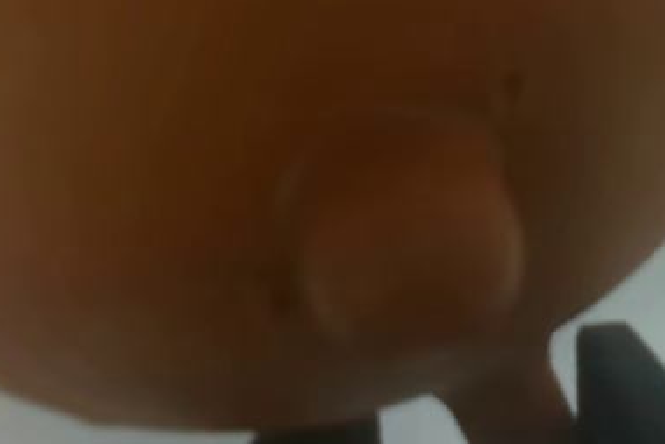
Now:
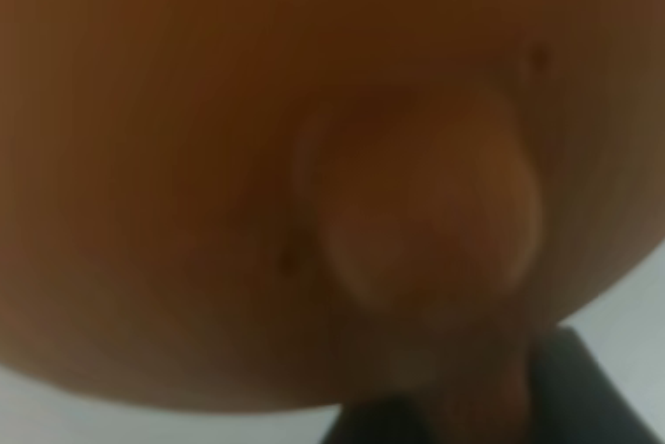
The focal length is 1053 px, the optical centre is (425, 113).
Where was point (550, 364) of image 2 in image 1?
on the gripper
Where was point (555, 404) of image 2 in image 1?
on the gripper
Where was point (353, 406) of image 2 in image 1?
on the gripper
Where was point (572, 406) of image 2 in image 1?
on the gripper
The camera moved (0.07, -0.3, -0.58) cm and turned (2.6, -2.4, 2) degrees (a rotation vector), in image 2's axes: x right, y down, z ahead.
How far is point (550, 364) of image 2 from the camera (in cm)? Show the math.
In image 1: it moves with the camera, so can't triangulate
Estimated depth ≈ 10.4 cm
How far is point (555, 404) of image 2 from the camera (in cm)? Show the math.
In image 1: it moves with the camera, so can't triangulate
Estimated depth ≈ 9.7 cm
